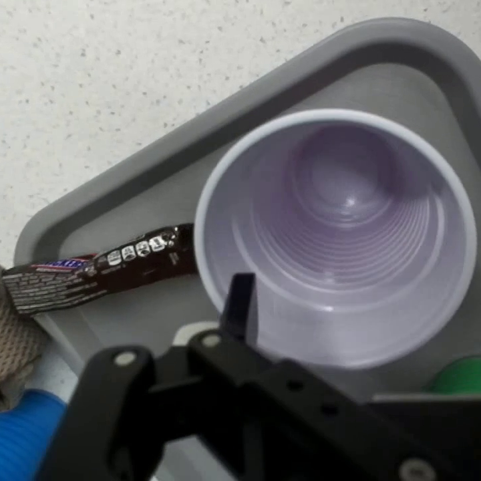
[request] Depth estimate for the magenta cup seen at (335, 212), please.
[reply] 0.279 meters.
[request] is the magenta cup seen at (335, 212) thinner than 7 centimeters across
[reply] No.
